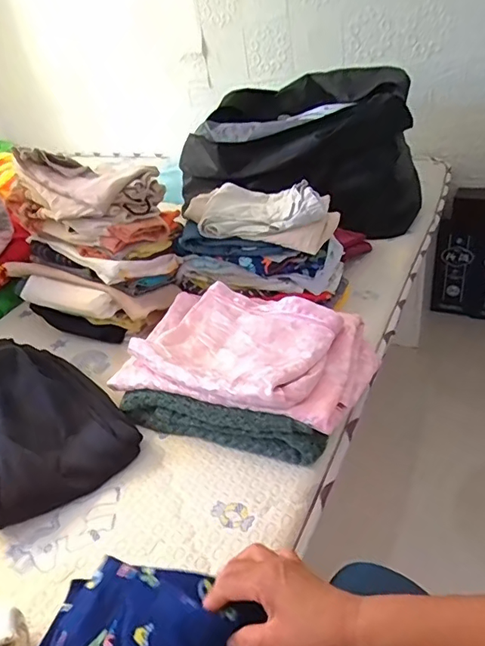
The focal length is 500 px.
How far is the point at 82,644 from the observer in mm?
406

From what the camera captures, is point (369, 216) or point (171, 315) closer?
point (171, 315)

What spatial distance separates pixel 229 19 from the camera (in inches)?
66.87

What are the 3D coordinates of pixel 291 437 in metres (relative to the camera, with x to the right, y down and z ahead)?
(0.059, 0.138, 0.602)

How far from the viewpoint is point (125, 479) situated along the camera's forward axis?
62.5cm

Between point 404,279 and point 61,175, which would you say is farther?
point 404,279

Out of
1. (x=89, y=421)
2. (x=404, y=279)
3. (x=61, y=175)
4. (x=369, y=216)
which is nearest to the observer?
(x=89, y=421)

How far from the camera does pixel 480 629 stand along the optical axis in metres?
0.353

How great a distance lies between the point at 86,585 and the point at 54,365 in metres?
0.394

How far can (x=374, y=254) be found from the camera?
3.573 feet

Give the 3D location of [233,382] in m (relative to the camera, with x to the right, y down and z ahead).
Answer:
(-0.012, 0.075, 0.620)

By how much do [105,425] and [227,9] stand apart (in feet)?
5.190

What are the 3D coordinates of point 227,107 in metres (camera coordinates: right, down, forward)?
(-0.043, -0.626, 1.448)

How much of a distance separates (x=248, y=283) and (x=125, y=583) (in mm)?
558

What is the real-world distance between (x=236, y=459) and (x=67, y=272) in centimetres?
48.0

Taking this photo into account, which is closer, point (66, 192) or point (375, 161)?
point (66, 192)

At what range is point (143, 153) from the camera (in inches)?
85.18

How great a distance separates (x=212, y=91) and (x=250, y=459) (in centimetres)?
161.3

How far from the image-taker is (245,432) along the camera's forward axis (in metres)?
0.626

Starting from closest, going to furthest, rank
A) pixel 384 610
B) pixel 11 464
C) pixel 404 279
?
pixel 384 610 < pixel 11 464 < pixel 404 279

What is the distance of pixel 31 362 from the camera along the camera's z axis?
73.9 centimetres

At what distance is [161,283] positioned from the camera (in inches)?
36.07

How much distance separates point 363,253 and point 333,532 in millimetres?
952
